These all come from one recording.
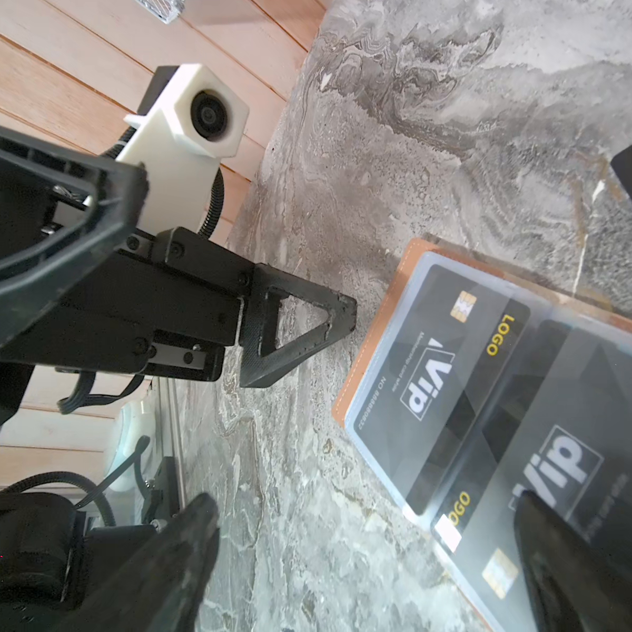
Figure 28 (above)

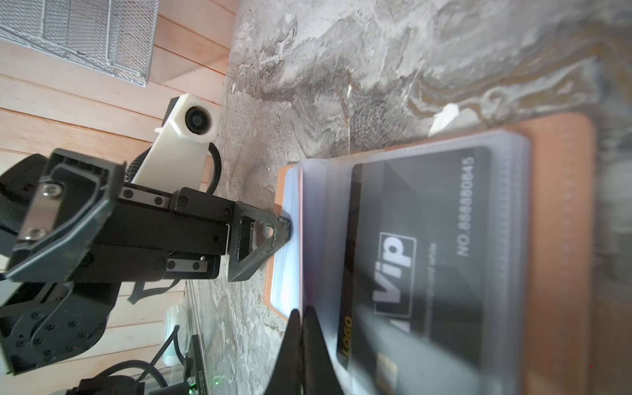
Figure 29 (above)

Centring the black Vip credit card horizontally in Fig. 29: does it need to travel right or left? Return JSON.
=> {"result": "left"}
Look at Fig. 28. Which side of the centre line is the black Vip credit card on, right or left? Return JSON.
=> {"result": "right"}
